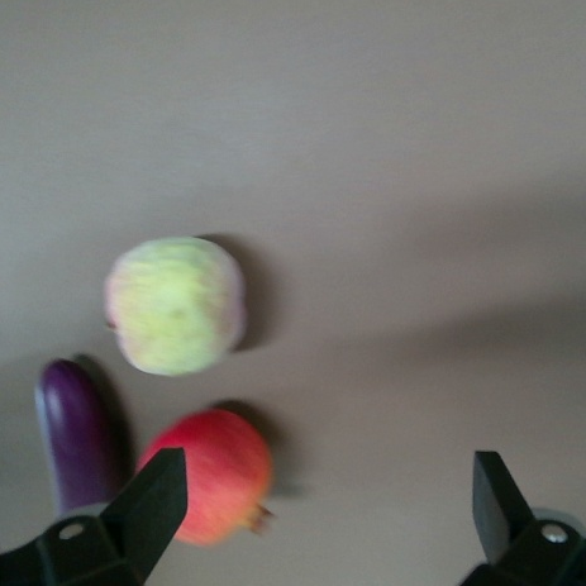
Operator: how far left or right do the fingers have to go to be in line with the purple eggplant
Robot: 7.1 in left
